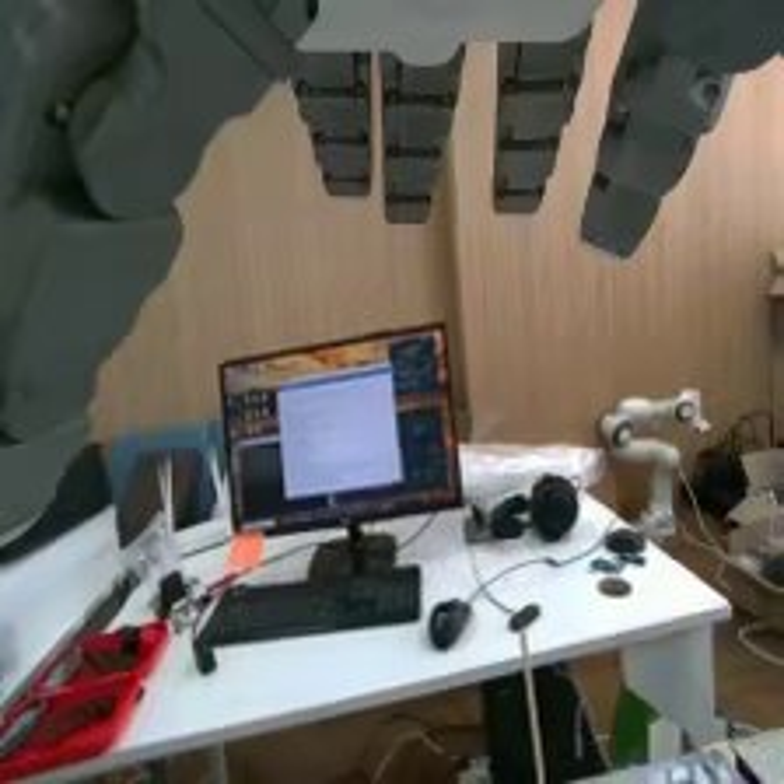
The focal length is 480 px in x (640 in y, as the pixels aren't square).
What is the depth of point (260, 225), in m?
2.626
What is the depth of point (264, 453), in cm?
110.9
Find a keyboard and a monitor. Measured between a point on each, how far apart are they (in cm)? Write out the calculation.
Keyboard: pixel (313, 603), depth ≈ 96.1 cm
Monitor: pixel (344, 435), depth ≈ 109.6 cm
Gap in the image plane ≈ 25.0 cm
Depth gap = 109.6 − 96.1 = 13.5 cm
Straight-line distance = √(gap in the image plane² + depth gap²) = √(25.0² + 13.5²) = 28.4 cm
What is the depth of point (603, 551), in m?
0.991
